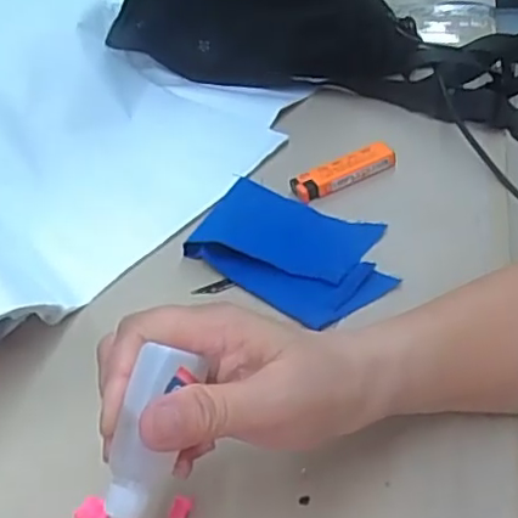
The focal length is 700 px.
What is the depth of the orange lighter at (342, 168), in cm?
53.1
